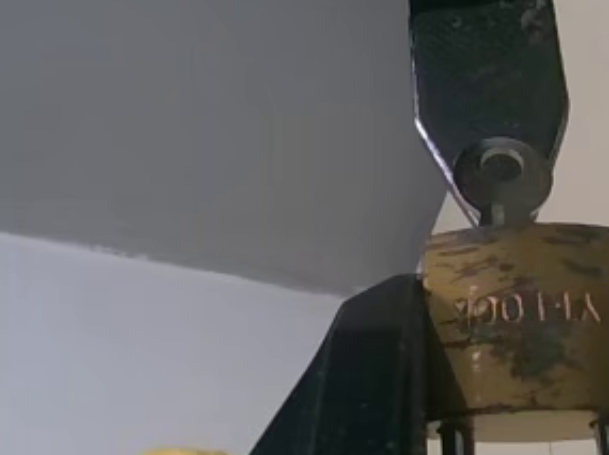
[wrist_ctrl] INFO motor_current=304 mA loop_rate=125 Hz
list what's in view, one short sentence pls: Dark gripper-like parts, a scuffed yellow-brown piece with lettering, a bit of something yellow at the bottom edge, and plain grey and pale surfaces behind.
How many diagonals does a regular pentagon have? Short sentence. A regular pentagon has five diagonals.
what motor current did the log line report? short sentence The motor current was 304 mA.
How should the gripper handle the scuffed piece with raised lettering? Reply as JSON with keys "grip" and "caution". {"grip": "close slowly on the sides of the body", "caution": "check it isn't attached to anything before pulling"}
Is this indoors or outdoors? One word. Indoors
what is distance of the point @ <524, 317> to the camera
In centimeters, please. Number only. 8.9
